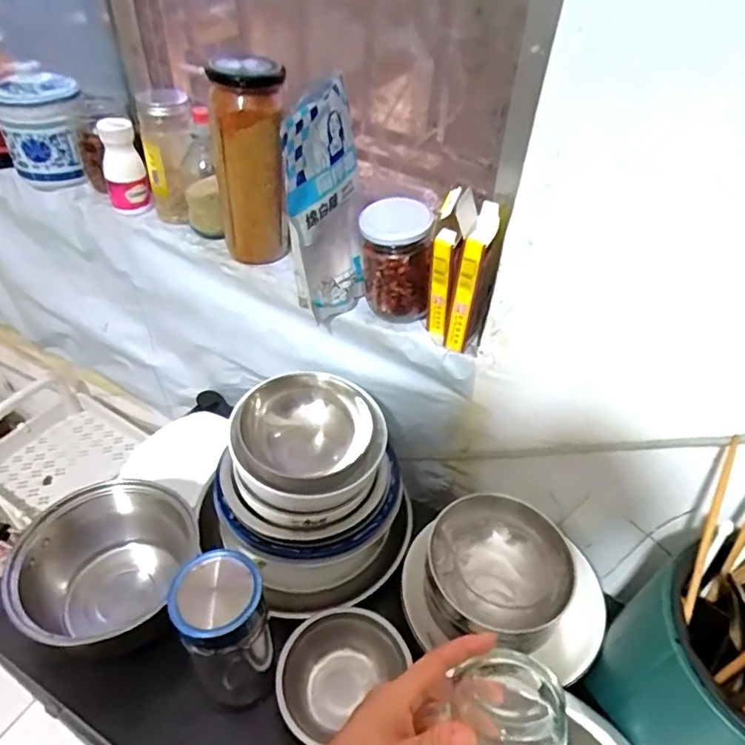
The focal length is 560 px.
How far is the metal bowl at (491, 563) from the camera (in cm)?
55.6
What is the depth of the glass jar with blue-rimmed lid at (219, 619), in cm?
50.4
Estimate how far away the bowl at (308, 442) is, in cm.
59.8
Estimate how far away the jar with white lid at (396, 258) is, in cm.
58.3
